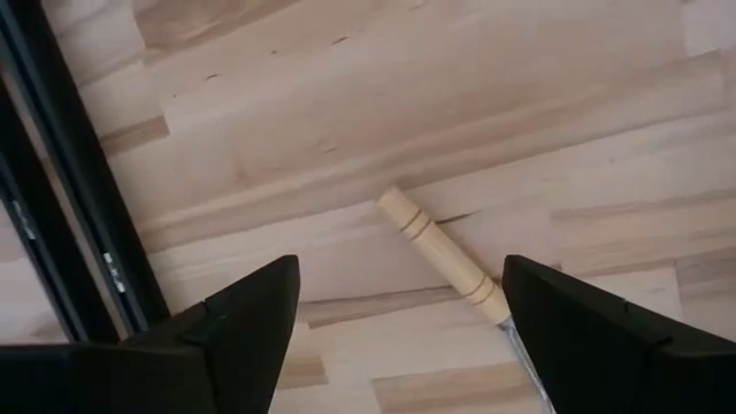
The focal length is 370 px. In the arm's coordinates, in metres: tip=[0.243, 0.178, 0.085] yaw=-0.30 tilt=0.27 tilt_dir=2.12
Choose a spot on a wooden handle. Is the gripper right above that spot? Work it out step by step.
Wooden handle: at (474, 283)
Going straight down, the gripper lands at: (424, 221)
Offset right in the picture ~ 0.026 m
Offset up in the picture ~ -0.032 m
Picture right, in the arm's axes = (cos(yaw), sin(yaw)) = (cos(-0.30), sin(-0.30)) = (0.955, -0.296)
Picture up, in the arm's axes = (-sin(yaw), cos(yaw)) = (0.296, 0.955)
Move = offset right * picture right + offset up * picture up = 0.026 * (0.955, -0.296) + (-0.032) * (0.296, 0.955) = (0.015, -0.038) m
New position = tip + move = (0.243, 0.178) + (0.015, -0.038) = (0.258, 0.140) m
Length of the move = sqrt(0.015**2 + (-0.038)**2) = 0.041 m
Lined up (within 0.02 m)? 0.041 >= 0.02, so no
